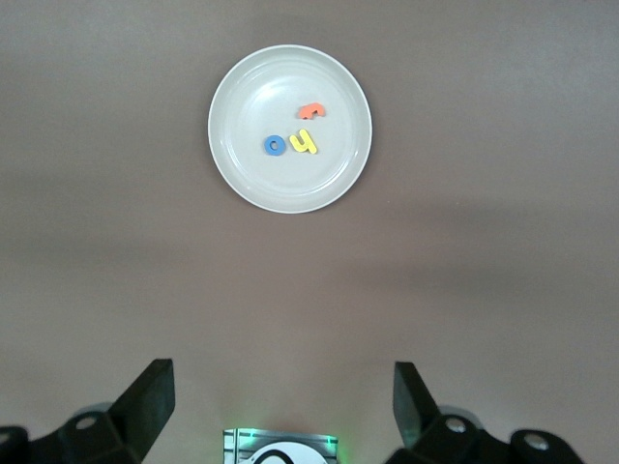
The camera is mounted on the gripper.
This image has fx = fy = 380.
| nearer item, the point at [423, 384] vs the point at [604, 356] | point at [423, 384] |
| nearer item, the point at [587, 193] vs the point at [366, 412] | point at [587, 193] |
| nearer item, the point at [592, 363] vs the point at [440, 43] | point at [440, 43] |
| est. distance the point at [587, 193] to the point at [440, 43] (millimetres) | 281 |
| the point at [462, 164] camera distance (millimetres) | 485 |
